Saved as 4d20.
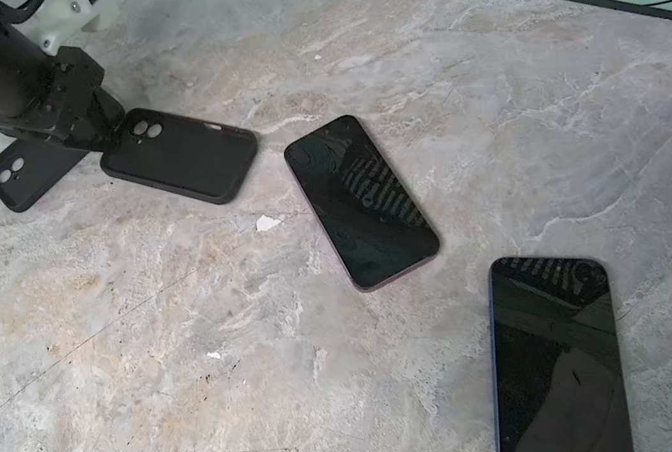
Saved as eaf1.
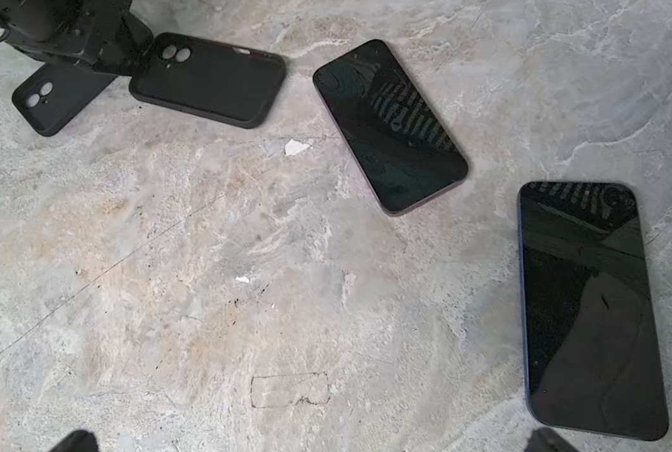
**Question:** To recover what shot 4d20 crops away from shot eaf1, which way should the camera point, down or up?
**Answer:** Down

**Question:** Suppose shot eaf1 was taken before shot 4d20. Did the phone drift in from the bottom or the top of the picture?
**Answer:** The top

